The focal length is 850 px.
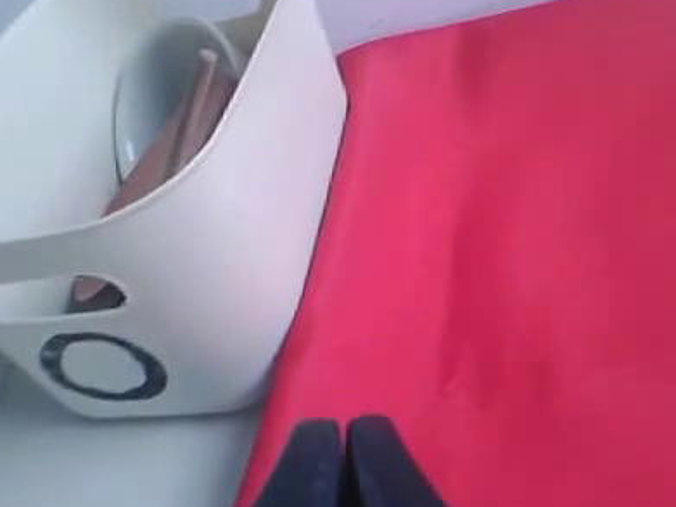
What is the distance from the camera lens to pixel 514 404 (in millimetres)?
353

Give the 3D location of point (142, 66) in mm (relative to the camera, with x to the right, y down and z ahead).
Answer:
(-128, -123, 559)

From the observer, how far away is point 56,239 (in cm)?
33.1

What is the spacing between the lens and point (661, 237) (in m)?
0.388

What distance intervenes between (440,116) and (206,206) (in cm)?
19.7

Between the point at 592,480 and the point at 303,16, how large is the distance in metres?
0.272

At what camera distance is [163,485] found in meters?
0.407

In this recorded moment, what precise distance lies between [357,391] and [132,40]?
1.006ft

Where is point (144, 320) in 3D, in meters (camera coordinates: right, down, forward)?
(-0.084, 0.029, 0.368)

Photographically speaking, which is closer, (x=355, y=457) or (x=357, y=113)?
(x=355, y=457)

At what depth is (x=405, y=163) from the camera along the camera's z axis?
1.555 feet

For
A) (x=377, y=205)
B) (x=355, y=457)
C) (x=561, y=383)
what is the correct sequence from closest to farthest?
1. (x=355, y=457)
2. (x=561, y=383)
3. (x=377, y=205)

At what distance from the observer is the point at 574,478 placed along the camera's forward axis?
319mm

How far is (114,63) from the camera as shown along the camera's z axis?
0.555 metres

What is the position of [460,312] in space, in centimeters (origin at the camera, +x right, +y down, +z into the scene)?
(5.7, 2.7, 39.6)

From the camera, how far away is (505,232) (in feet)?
1.382

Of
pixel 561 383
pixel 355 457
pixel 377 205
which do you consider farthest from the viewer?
pixel 377 205

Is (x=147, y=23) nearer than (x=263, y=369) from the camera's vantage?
No

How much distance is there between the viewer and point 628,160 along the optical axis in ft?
1.402

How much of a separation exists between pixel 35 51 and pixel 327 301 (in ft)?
0.818

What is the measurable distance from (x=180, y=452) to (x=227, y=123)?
0.166m

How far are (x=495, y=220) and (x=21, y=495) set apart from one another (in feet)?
0.905
